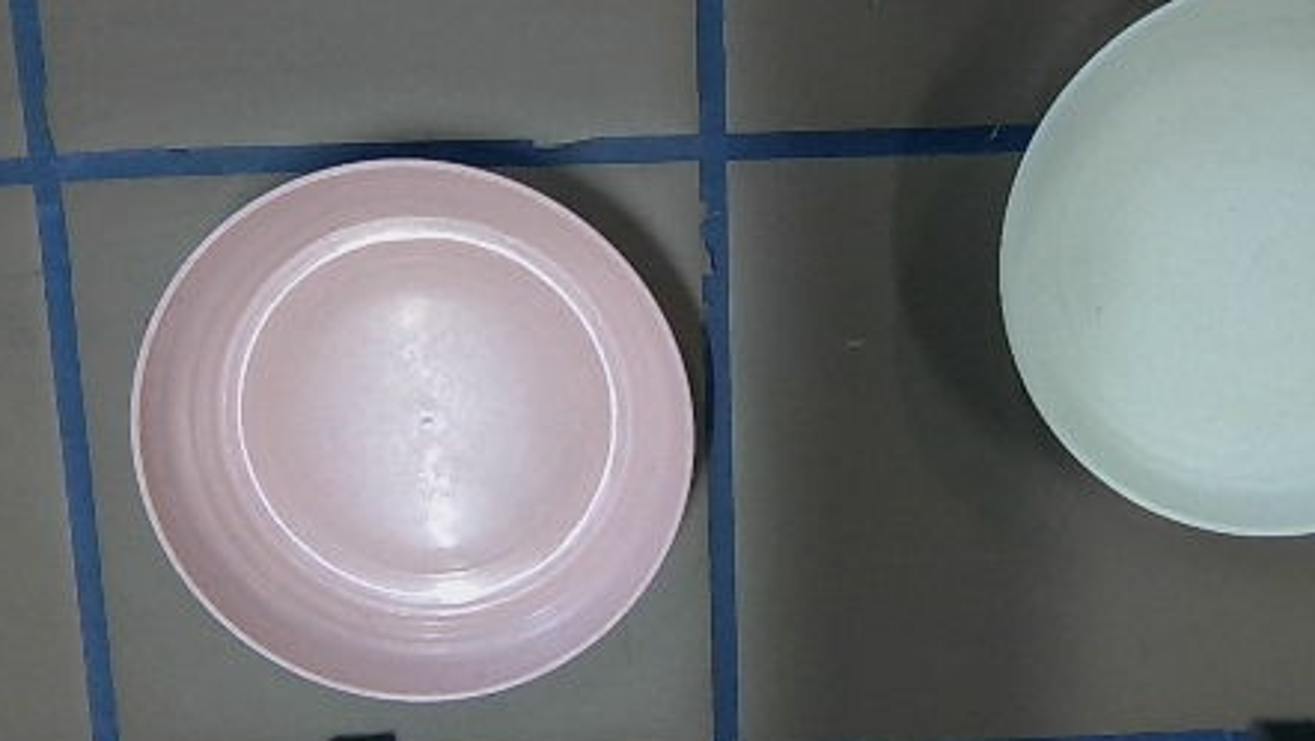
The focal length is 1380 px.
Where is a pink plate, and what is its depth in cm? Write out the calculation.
Position in the image: (412, 400)
Edge pixels: (132, 430), (691, 430)
Apparent size = 691 − 132 = 559 px
Actual size ≈ 20.5 cm
Depth = focal length × actual size / apparent size = 1380 × 20.5 / 559 = 50.6 cm
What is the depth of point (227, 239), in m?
0.492
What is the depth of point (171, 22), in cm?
48.9
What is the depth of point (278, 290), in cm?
50.3
